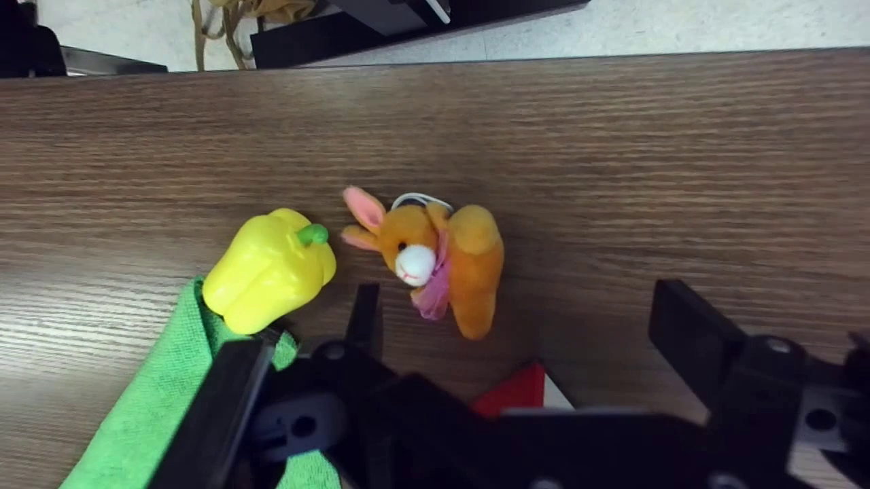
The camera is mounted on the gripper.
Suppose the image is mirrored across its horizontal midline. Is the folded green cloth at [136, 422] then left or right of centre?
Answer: left
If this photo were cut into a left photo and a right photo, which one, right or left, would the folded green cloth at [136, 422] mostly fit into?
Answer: left
